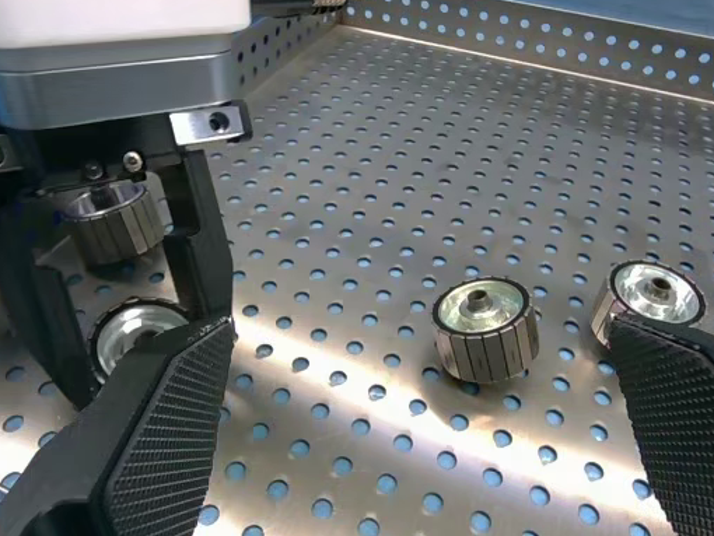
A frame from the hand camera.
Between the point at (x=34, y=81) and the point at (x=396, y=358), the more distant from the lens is the point at (x=396, y=358).
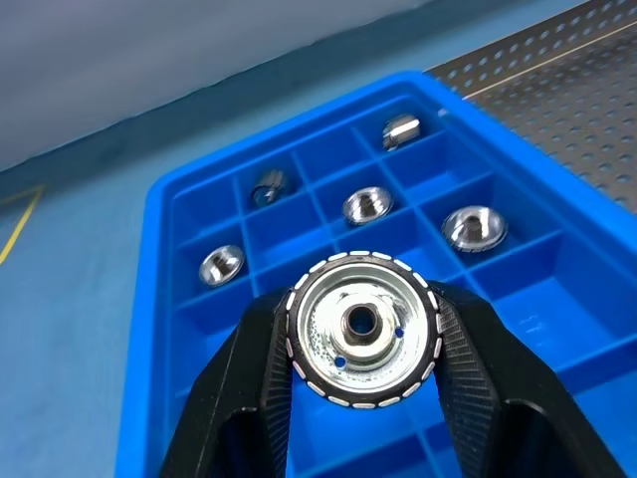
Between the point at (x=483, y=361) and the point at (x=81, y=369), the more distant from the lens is the point at (x=81, y=369).
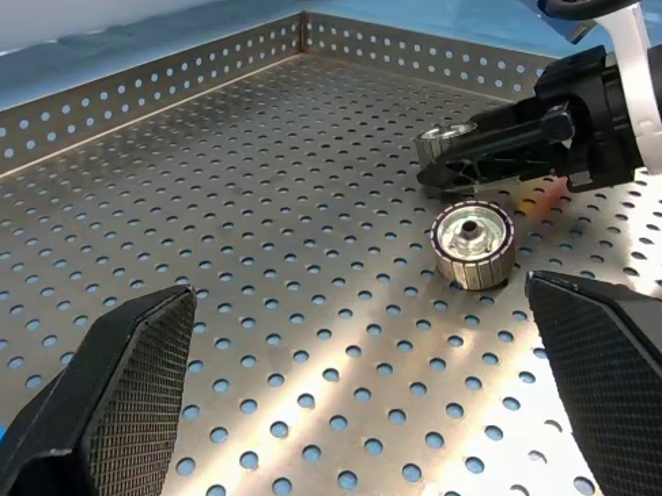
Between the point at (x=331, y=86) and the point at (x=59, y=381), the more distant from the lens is the point at (x=331, y=86).
